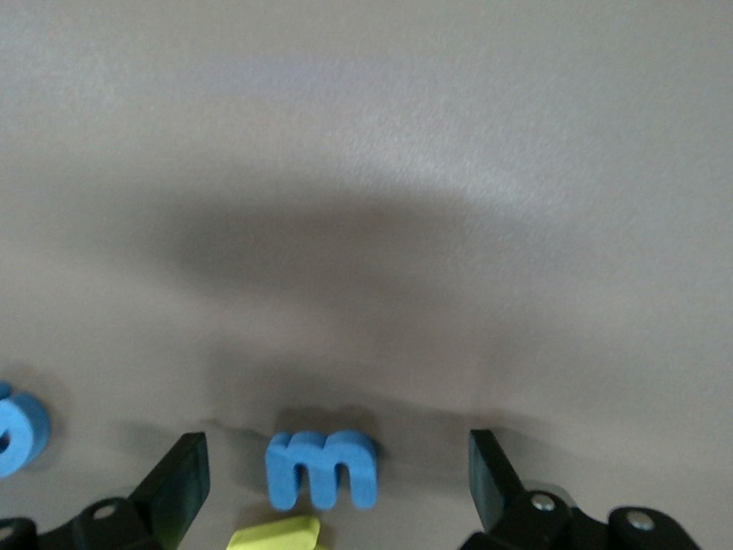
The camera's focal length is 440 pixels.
(1) How far apart are the blue letter @ (x=322, y=466) and point (x=95, y=229) in real space, point to point?
Solution: 107 millimeters
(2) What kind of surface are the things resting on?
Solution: A plain, smooth greyish-beige surface
(3) Checking: how far is point (x=115, y=73) from my camera right now?
Solution: 135 millimeters
(4) Find out if the blue letter @ (x=322, y=466) is farther than 200 millimeters from the camera
Yes or no?
Solution: no
(5) Depth estimate for point (x=628, y=189), please.
Solution: 131 millimeters
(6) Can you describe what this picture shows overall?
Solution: Two black gripper fingers reach in from the bottom of the view over a plain greyish surface. Between them is a blue letter shaped like a lowercase m, with part of a yellow piece just below it. Another rounded blue piece is partly cut off at the left edge.
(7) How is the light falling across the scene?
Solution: The light is soft and uneven, with blurry dark shadows across the middle and a faint shine on the surface above them.
